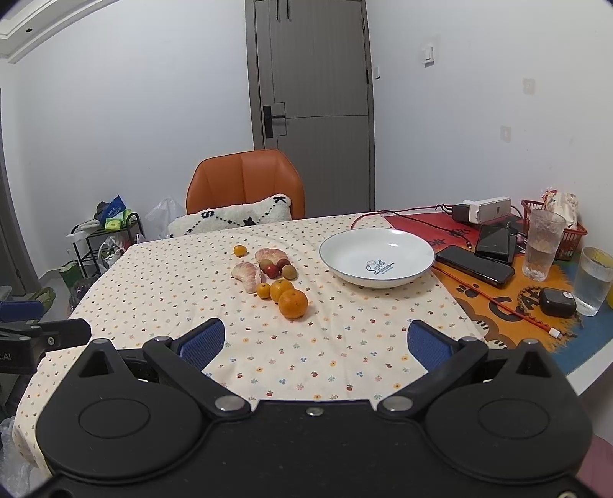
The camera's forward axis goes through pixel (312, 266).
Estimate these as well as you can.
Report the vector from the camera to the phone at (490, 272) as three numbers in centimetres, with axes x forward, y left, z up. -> 45.4, -32.3, -3.6
